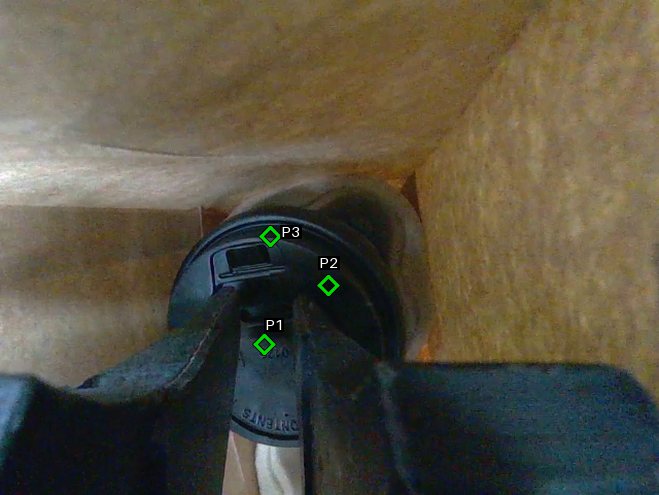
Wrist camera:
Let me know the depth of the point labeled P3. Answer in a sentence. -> I'd estimate 13.4 centimetres.
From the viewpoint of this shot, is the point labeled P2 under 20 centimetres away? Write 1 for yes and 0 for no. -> 1
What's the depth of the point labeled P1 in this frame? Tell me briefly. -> Estimated at 14.5 centimetres.
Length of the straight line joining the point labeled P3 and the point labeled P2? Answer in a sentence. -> I'd say 2.3 centimetres.
